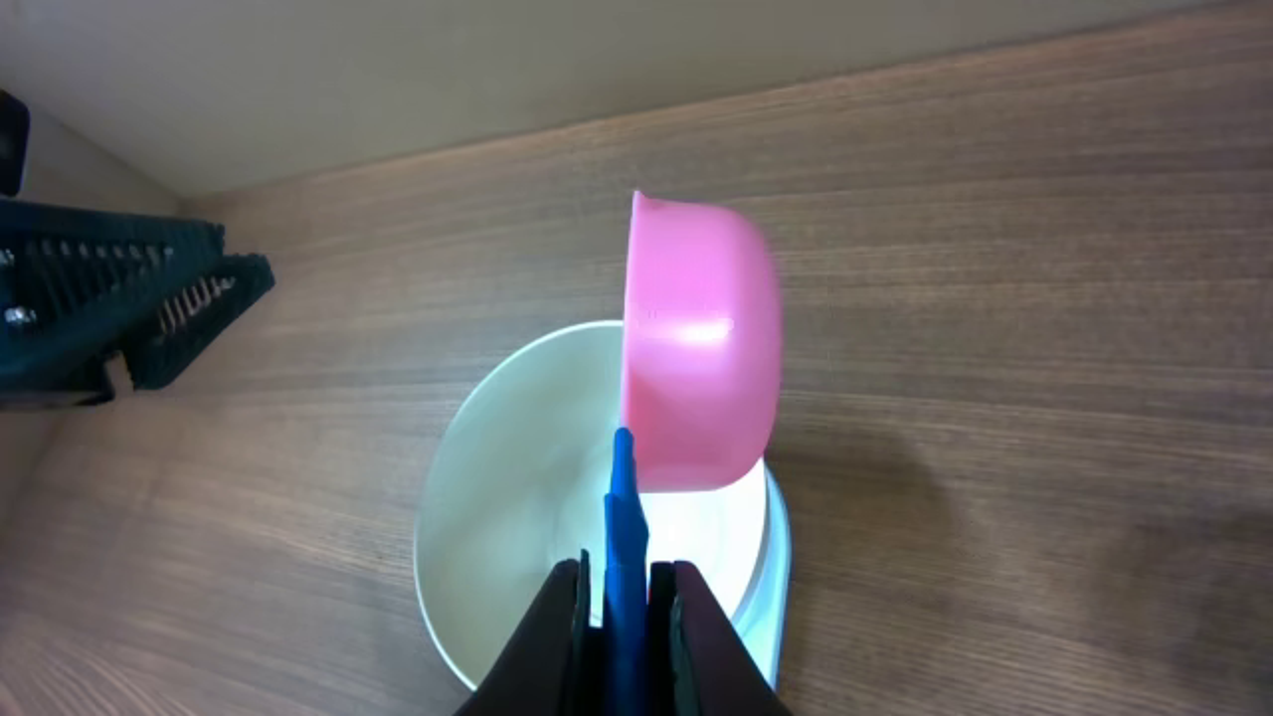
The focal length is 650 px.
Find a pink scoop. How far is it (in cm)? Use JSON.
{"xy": [701, 301], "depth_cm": 12.9}
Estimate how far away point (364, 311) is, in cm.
56.7
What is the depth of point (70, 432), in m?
0.719
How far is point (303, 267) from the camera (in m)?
0.643
